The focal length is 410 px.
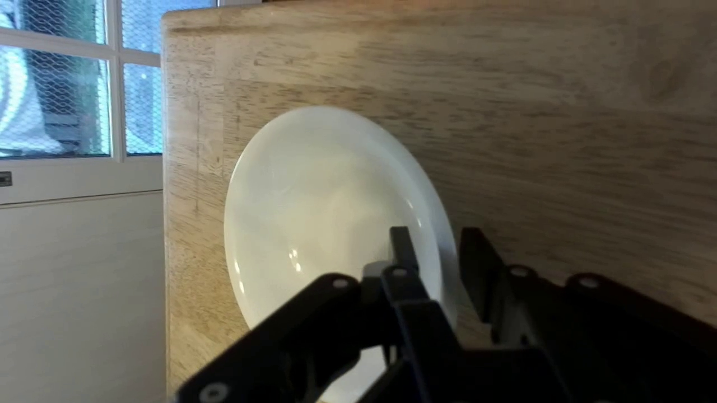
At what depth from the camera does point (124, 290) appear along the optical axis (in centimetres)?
126.3

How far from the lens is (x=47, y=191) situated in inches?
41.82

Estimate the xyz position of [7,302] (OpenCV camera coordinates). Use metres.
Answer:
(-0.903, 0.250, 1.051)

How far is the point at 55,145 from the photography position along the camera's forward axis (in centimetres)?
108.0

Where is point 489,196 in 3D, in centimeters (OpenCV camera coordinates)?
(5.2, -0.3, 16.6)

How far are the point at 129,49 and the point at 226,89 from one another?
3.677ft

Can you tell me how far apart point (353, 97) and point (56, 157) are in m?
1.185

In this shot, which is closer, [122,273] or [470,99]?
[470,99]

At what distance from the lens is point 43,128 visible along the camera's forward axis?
1.053m

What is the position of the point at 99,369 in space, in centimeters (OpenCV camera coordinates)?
(-80.6, 50.7, 126.6)

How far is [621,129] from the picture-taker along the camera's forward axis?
136mm

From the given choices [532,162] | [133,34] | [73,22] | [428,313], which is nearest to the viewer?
[428,313]

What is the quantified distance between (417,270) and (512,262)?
0.053m

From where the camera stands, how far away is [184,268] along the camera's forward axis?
0.318 m

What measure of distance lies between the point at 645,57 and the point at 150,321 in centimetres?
151.3

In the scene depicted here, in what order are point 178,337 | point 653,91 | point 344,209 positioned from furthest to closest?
point 178,337 > point 344,209 > point 653,91

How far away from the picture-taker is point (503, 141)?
160 millimetres

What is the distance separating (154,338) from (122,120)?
0.722 meters

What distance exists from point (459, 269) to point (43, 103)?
1.252 metres

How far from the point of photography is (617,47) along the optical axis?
13.4 cm

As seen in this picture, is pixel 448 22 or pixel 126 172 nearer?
pixel 448 22

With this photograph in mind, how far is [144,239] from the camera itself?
1.270 m

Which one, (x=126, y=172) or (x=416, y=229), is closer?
(x=416, y=229)
